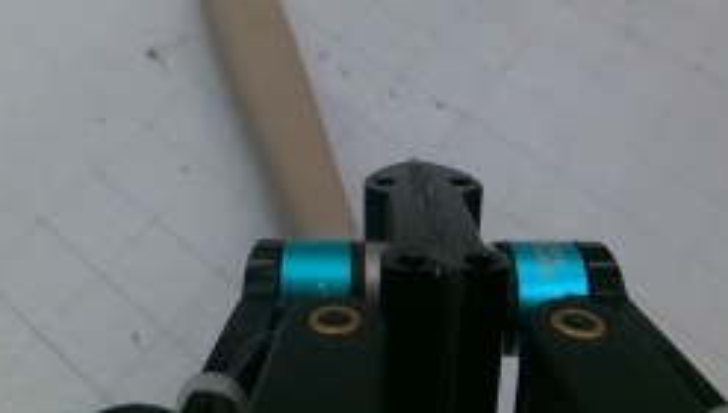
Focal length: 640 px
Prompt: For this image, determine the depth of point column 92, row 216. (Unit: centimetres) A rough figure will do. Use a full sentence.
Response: Point column 92, row 216 lies at roughly 17 cm from the camera.

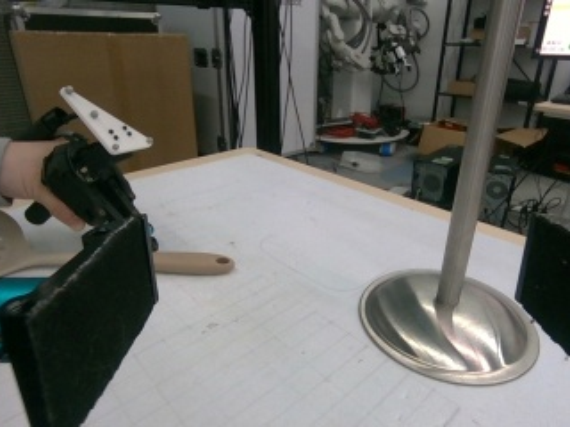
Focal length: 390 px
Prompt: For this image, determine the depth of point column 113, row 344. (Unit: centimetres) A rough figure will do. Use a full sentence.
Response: Point column 113, row 344 lies at roughly 8 cm from the camera.

